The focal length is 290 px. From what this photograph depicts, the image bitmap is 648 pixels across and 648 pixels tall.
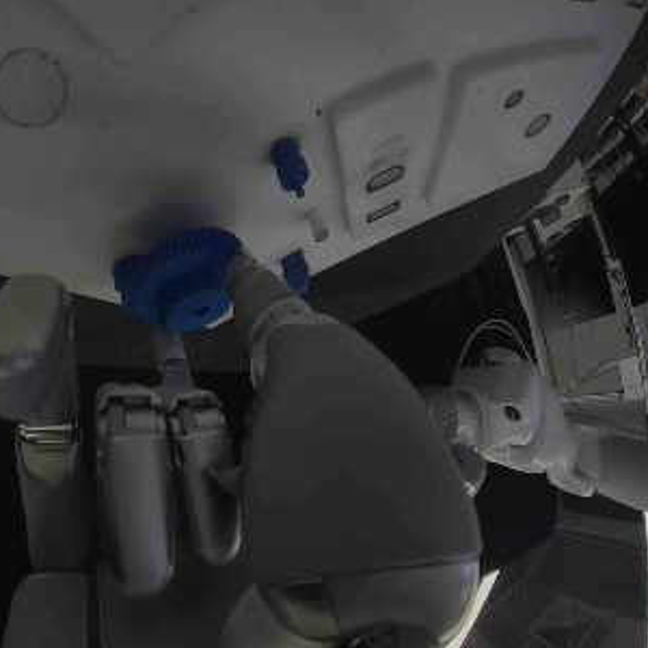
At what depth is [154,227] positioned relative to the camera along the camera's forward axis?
0.122m

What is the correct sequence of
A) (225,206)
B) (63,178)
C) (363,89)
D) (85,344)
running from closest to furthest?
(63,178), (363,89), (225,206), (85,344)

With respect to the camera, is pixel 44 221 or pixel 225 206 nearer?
pixel 44 221

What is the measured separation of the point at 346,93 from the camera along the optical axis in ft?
0.359

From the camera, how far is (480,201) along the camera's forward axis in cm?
28.6

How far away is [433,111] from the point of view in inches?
5.00

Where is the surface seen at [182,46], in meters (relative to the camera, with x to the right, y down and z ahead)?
(-0.036, -0.066, 0.064)

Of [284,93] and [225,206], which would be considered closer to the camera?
[284,93]

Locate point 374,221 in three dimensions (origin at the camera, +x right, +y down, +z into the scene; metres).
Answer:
(0.038, -0.059, 0.211)

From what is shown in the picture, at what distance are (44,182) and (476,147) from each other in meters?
0.228

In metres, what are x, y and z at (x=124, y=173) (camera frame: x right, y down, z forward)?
(-0.072, -0.049, 0.088)

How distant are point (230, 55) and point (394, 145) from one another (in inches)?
3.58

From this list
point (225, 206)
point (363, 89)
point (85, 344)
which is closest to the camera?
point (363, 89)

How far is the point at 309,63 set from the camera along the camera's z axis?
91 mm

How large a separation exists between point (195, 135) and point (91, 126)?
0.038 metres

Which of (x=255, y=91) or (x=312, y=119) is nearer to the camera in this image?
(x=255, y=91)

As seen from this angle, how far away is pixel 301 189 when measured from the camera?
122 mm

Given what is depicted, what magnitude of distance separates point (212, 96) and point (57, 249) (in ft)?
0.294

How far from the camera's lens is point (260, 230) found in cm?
17.3

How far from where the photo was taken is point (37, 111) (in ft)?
0.158

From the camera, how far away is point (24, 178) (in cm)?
5.9

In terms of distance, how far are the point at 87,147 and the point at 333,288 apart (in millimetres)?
299
